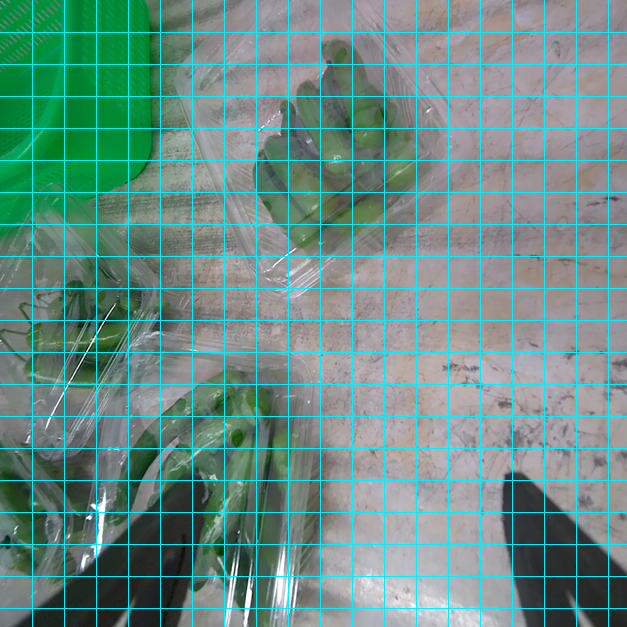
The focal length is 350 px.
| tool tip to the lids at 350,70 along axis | 195 mm |
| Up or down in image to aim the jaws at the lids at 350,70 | Up |
